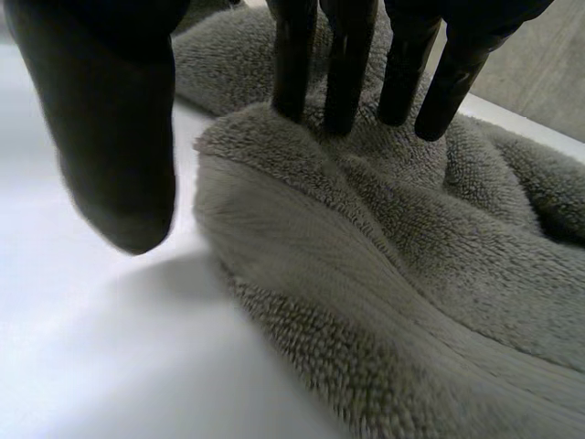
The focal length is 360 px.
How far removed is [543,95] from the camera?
0.56 meters

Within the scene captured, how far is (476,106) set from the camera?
0.58 meters

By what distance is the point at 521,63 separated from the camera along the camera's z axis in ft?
1.88

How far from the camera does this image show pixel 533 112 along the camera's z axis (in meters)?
0.58

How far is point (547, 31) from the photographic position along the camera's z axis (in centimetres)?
54.1

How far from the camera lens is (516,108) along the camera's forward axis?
59.2 centimetres

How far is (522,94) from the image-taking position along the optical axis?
1.915 ft

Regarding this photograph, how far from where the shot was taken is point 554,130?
22.03 inches

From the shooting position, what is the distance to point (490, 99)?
2.026ft
